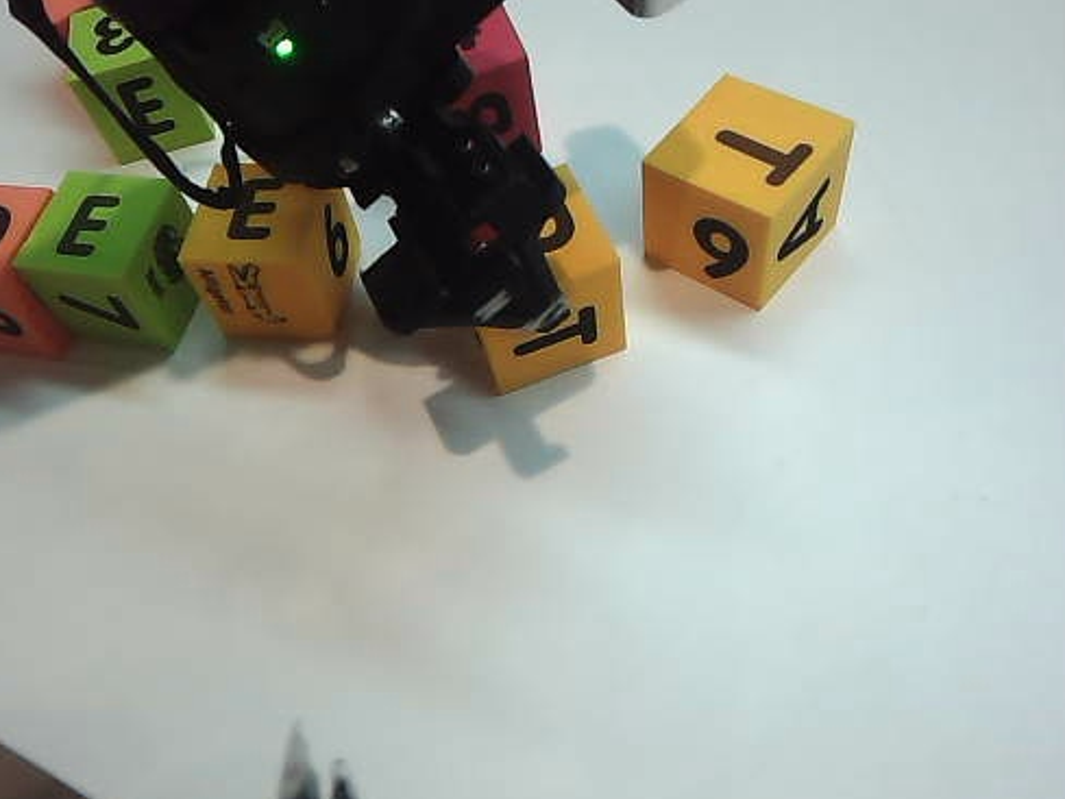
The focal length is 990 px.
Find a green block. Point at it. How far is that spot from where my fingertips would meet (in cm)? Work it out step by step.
Where the fingertips would meet: pixel (320, 795), depth ≈ 9.6 cm
Green block: pixel (99, 260), depth ≈ 37.6 cm
Forward = object depth - fingertip depth = 37.6 - 9.6 = 28.0 cm
Right of the fingertips ≈ -11.0 cm
Down from the fingertips ≈ -9.4 cm
Straight-line distance = sqrt(forward^2 + right^2 + down^2) = sqrt(28.0^2 + (-11.0)^2 + (-9.4)^2) = 31.5 cm
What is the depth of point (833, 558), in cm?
30.7
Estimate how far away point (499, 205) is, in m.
0.25
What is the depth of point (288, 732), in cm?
31.5
